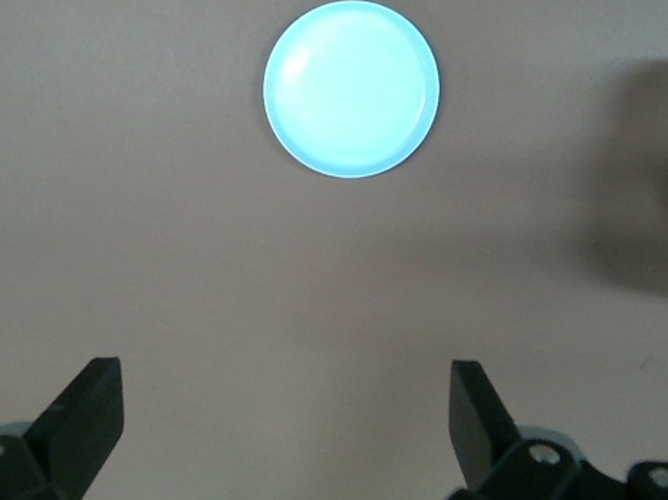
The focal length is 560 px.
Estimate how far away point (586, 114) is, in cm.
59.8
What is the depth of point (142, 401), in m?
0.674
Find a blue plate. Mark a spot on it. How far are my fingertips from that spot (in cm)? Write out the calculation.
Where the fingertips would meet: at (285, 392), depth: about 16.4 cm
Blue plate: at (352, 82), depth: about 60.0 cm
Forward = object depth - fingertip depth = 60.0 - 16.4 = 43.6 cm
Right of the fingertips: about 4.5 cm
Down from the fingertips: about -16.9 cm
Distance = sqrt(forward^2 + right^2 + down^2) = sqrt(43.6^2 + 4.5^2 + (-16.9)^2) = 47.0 cm
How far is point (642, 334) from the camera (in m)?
0.631
